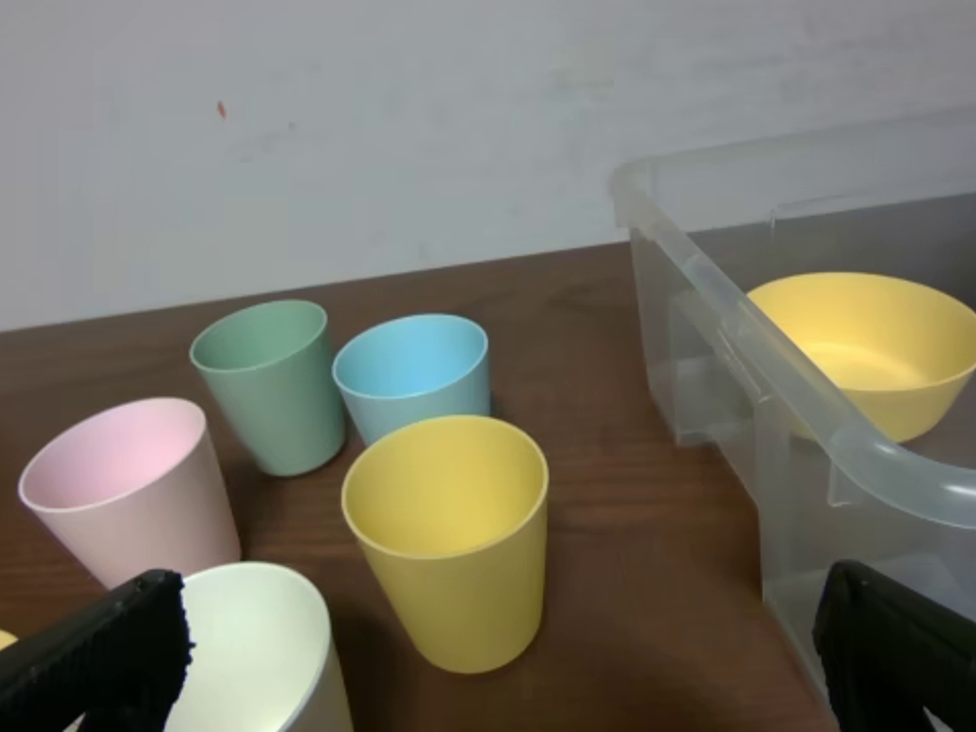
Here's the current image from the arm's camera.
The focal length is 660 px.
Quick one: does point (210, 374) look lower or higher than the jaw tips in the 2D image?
higher
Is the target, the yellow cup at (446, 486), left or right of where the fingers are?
left
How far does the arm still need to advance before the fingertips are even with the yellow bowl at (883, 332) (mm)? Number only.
267
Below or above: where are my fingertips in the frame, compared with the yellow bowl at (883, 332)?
below
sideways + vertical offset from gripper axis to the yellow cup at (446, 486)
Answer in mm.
18 to the left, then 99 down
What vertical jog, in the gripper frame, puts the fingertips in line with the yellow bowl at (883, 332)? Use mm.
71 down
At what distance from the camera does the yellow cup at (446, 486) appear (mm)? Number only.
285
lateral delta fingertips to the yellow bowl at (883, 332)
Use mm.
220 to the right
